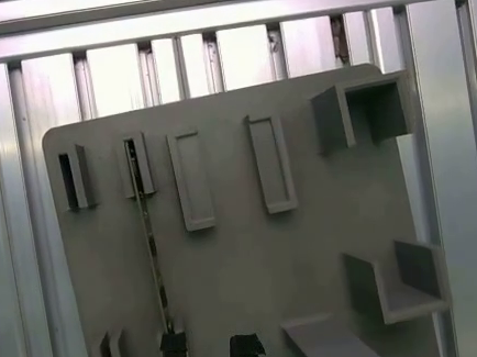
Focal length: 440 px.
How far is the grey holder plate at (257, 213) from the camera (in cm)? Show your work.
True size: about 20.5 cm
Edge pixels: (77, 298), (413, 229)
Size in pixels = sqrt((413 - 77)^2 + (298 - 229)^2) = 343 px
Depth = focal length * true size / size in pixels = 440 * 20.5 / 343 = 26.3 cm
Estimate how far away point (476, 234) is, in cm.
26.8
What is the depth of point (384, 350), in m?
0.260
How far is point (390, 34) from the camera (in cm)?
26.7
